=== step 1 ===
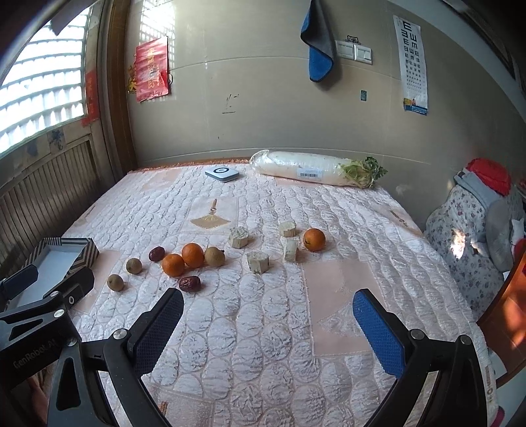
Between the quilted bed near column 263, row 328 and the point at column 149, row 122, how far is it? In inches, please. 36 inches
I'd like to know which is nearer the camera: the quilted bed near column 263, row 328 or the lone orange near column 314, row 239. the quilted bed
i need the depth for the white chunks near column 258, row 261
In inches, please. 10 inches
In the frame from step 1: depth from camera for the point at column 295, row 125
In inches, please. 29 inches
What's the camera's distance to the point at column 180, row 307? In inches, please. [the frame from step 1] 4 inches
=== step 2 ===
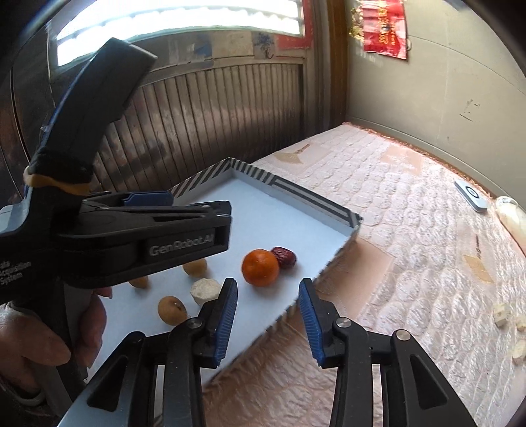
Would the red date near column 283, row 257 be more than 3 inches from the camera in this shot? yes
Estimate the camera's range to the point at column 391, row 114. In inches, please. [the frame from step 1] 27 inches
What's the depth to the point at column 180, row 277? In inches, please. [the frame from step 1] 10 inches
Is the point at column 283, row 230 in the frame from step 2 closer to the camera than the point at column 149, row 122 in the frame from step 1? yes
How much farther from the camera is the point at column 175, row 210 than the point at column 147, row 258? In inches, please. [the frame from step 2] 1 inch
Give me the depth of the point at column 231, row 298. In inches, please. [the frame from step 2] 4 inches
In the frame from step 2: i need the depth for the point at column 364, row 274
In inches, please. 7 inches
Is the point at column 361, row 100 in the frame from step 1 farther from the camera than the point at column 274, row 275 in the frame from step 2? yes
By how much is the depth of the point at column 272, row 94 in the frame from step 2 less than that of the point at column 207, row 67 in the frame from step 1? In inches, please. 5 inches
